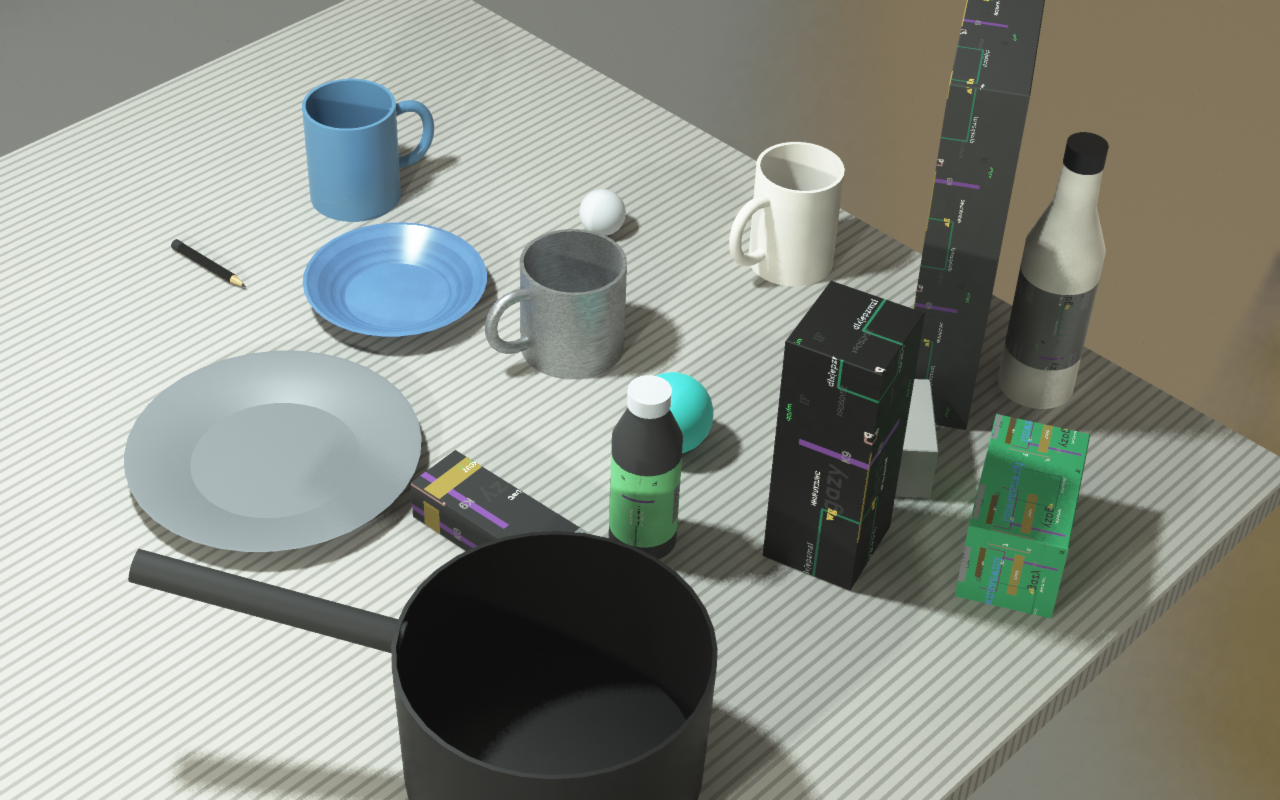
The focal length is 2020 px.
Prompt: Tell me the distance between the mug @ (567, 318) and the spot at pixel (393, 119). [m] Just the number.
Response: 0.28

Prompt: How far does the box @ (973, 195) lie from the point of view of this shot, in m? Just the number.
Response: 1.43

Prompt: Let me know the depth of the mug @ (567, 318). [m] Just the number.
Response: 1.56

Prompt: How far from the camera would you say the spot at pixel (1183, 191) is, in m? Just the number.
Response: 3.38

Prompt: Under 4 m from the camera, the spot at pixel (393, 119)? Write 1 for yes and 0 for no.
Response: 1

Prompt: What's the camera's distance to the spot at pixel (83, 91), in m? Just the number.
Response: 3.49

Prompt: From this vantage point, how far off is the spot at pixel (941, 447), in m? Just the number.
Response: 1.56

